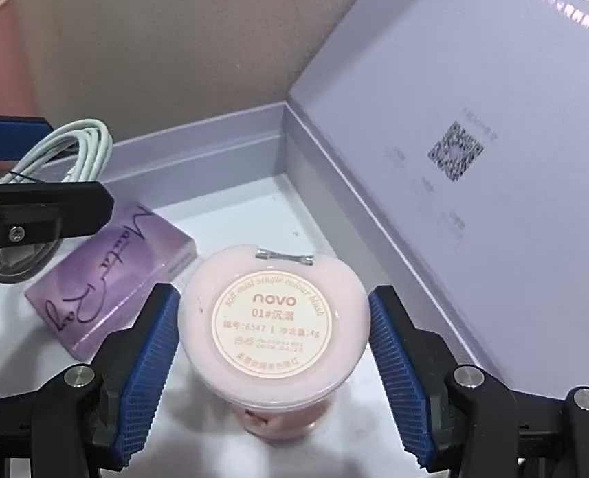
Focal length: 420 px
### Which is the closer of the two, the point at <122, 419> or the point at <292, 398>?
the point at <122, 419>

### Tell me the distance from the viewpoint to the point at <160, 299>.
10.8 cm

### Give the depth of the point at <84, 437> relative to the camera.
6.5 cm

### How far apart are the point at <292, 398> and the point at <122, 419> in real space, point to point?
4.7 cm

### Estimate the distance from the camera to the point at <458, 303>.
15.2 cm

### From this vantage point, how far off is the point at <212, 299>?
12.0 cm

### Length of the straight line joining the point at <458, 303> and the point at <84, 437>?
13.2 cm

